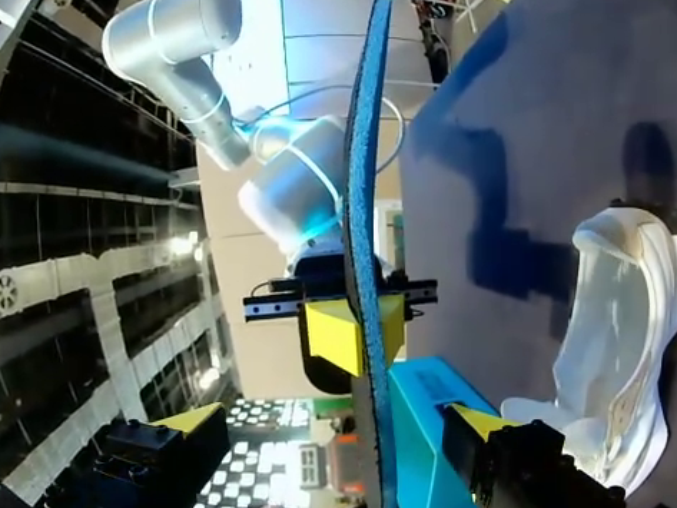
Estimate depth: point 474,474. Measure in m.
0.07 m.

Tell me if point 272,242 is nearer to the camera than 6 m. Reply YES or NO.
YES.

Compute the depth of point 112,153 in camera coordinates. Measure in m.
4.34 m.

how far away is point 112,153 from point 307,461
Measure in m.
6.10 m.

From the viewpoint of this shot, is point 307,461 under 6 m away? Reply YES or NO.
YES.

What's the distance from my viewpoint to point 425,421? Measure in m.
0.42 m.

